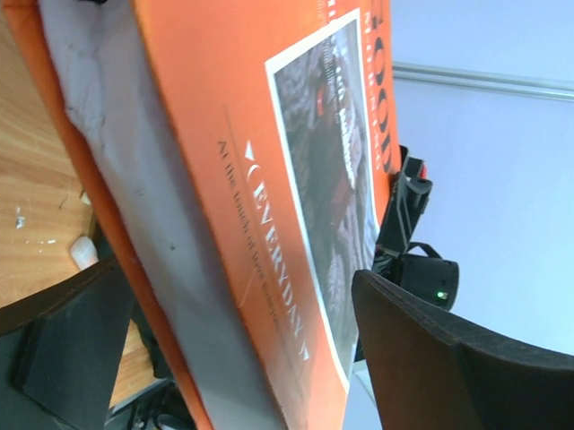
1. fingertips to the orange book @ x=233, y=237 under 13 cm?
yep
